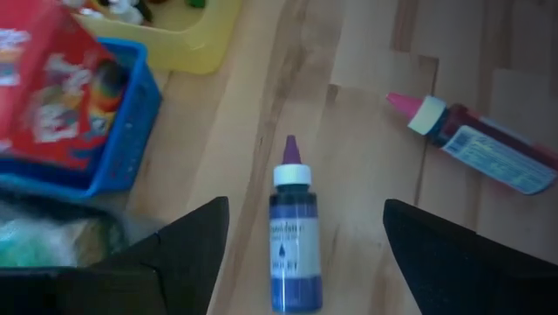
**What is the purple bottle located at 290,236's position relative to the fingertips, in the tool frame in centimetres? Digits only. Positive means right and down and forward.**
(-0.4, +5.4, +5.9)

